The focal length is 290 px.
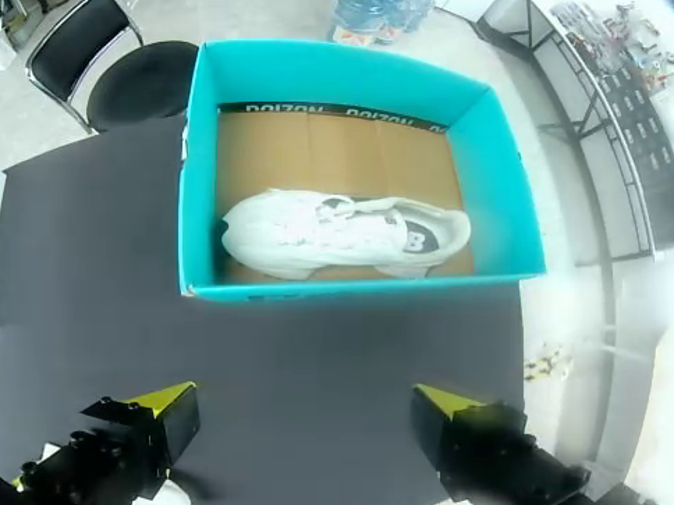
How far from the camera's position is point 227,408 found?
325 millimetres

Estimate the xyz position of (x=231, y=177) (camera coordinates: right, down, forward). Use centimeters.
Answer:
(-14.0, -10.4, 37.2)

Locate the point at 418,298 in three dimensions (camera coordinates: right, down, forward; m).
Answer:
(0.121, 0.066, 0.420)

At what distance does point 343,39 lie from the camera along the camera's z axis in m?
1.374

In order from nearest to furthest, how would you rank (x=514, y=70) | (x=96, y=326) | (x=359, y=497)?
1. (x=96, y=326)
2. (x=359, y=497)
3. (x=514, y=70)

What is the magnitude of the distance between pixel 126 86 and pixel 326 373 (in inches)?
33.99

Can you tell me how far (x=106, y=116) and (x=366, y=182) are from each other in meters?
0.699

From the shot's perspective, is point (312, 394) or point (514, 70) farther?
point (514, 70)

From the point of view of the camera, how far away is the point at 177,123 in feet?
1.237

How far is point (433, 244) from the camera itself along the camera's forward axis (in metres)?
0.382

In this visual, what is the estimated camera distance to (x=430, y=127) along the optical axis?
1.540ft

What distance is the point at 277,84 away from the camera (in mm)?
347

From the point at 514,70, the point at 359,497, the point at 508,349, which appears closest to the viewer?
the point at 359,497

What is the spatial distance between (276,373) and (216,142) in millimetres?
328

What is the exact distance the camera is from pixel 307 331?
14.58 inches

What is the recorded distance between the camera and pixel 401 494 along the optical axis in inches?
14.11

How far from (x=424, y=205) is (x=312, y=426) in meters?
0.322

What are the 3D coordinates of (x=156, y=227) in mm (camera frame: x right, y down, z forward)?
(-241, -39, 343)

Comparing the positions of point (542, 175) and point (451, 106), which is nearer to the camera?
point (451, 106)

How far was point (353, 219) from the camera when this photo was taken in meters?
0.312

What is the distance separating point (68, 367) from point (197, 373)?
215 mm

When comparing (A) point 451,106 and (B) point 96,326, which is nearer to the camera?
(B) point 96,326

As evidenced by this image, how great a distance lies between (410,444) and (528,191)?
40.7 centimetres
